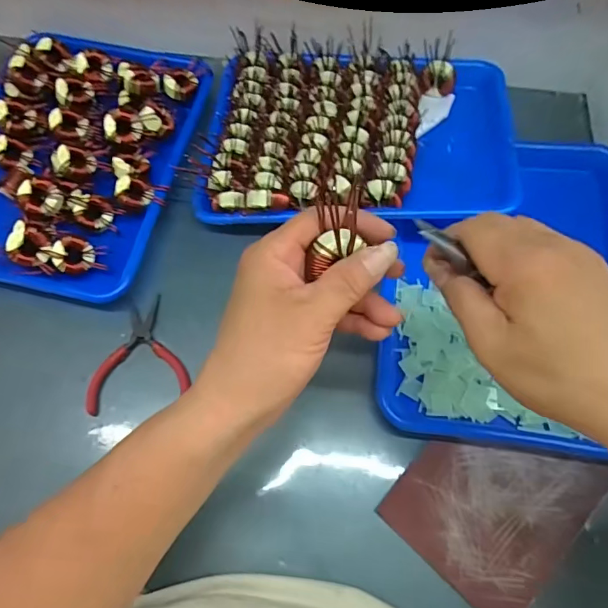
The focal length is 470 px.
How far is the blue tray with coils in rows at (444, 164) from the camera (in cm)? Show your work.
Endpoints: (206, 146), (514, 142)
Physical span ≈ 33.3 cm
Span in pixels = sqrt((514 - 206)^2 + (146 - 142)^2) = 308 px
Distance from the camera = focal length * physical span / span in pixels = 470 * 33.3 / 308 = 50.8 cm
